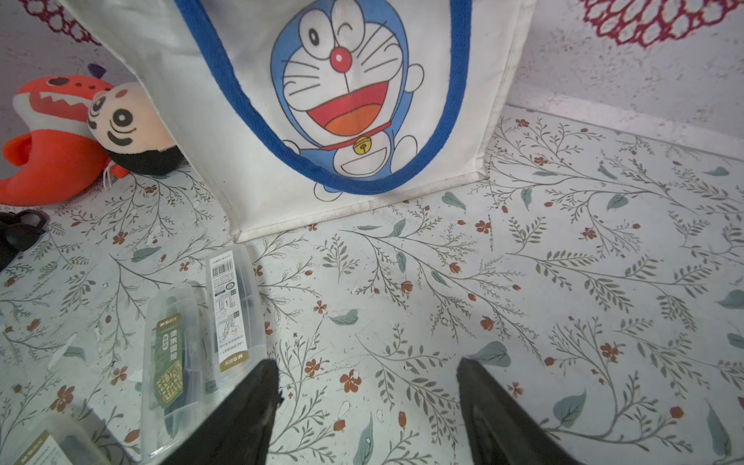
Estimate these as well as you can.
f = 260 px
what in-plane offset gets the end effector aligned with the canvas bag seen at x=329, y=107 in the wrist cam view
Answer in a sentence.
It needs 0.037 m left and 0.074 m up.
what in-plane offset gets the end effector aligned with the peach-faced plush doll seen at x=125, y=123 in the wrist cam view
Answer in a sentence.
It needs 0.301 m left and 0.053 m up.
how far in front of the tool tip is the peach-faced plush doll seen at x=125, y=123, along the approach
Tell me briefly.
Approx. 0.272 m.
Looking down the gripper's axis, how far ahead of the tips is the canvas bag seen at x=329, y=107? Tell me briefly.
0.188 m in the pointing direction.
